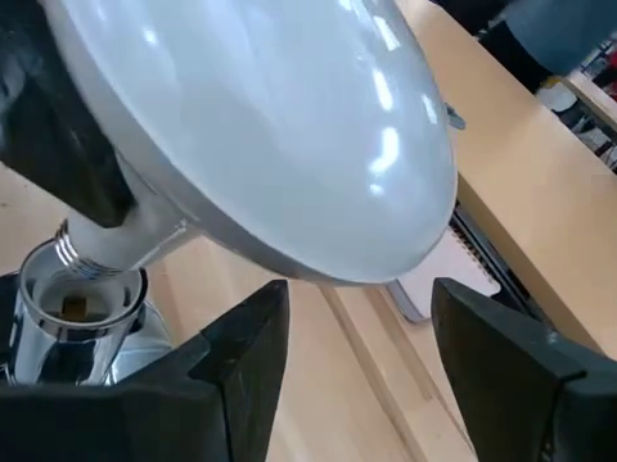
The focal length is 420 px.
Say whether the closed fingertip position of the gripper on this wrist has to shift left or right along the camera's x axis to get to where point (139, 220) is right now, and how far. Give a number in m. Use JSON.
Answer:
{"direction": "left", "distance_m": 0.056}

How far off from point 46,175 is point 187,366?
0.229 feet

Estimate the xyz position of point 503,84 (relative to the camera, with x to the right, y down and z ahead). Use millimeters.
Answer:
(480, -363, 1003)

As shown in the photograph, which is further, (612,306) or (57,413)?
(612,306)

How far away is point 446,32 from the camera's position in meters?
1.056

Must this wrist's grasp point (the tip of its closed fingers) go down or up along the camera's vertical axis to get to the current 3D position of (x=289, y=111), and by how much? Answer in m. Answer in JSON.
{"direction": "up", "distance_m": 0.039}

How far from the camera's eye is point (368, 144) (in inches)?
3.25

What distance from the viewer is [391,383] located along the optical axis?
283 mm

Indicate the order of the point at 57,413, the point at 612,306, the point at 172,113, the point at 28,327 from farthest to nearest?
1. the point at 612,306
2. the point at 28,327
3. the point at 172,113
4. the point at 57,413

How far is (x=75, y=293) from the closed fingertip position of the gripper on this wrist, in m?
0.102

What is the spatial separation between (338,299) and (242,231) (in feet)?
0.828

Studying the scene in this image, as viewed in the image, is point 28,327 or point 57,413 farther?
point 28,327

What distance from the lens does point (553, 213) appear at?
1.910 feet

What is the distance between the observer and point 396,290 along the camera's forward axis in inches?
13.22

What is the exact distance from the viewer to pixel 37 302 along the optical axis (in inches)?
5.55

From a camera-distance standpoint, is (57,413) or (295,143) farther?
(295,143)

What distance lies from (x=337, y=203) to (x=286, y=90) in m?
0.022

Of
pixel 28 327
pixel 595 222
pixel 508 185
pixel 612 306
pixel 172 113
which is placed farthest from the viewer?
pixel 595 222

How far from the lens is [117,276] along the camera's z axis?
0.150 metres

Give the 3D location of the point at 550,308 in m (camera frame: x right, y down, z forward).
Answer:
(0.259, 0.083, 0.432)

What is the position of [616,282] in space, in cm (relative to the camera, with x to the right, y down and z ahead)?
(40.5, 6.8, 52.8)

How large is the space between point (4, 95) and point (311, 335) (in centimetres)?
21.7

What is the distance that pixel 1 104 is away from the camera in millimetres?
104

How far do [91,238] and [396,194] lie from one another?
87mm

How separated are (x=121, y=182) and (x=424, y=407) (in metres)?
0.258

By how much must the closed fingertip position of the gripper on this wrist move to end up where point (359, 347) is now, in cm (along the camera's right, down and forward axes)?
(2.1, 6.3, 18.1)

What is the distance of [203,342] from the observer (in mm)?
71
